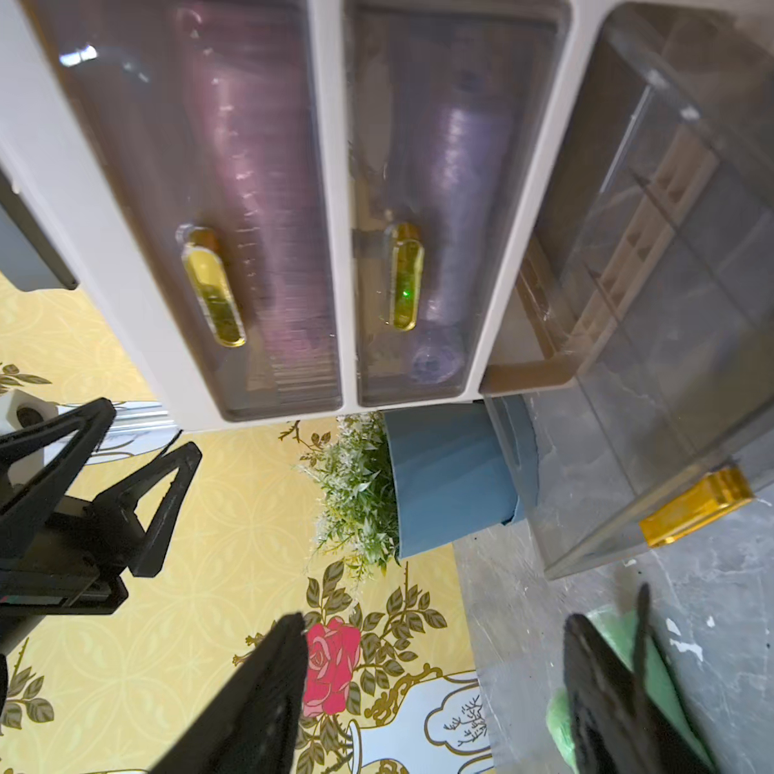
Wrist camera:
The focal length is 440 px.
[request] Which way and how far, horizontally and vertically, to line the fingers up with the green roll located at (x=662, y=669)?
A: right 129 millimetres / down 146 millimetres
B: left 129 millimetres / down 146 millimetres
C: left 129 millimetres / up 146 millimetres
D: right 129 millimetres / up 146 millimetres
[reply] A: right 129 millimetres / down 146 millimetres
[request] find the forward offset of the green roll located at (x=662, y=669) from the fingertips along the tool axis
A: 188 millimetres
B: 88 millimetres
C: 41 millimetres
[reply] B: 88 millimetres
